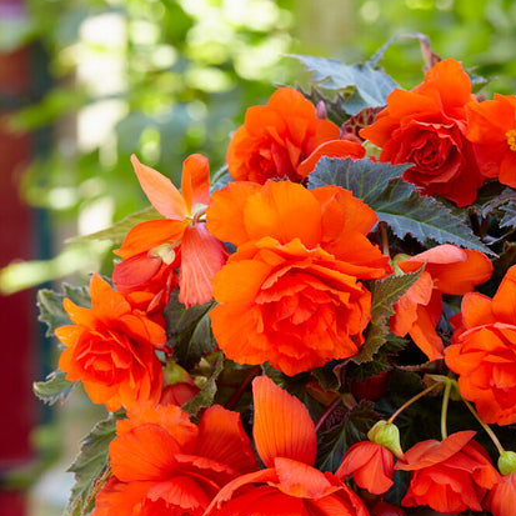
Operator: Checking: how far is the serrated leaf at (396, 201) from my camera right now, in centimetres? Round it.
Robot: Approx. 105 cm
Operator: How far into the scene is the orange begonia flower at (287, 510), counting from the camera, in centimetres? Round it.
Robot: Approx. 99 cm
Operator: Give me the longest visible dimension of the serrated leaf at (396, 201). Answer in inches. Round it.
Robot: Approx. 5 in
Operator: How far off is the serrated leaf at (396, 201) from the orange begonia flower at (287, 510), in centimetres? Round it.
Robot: Approx. 21 cm
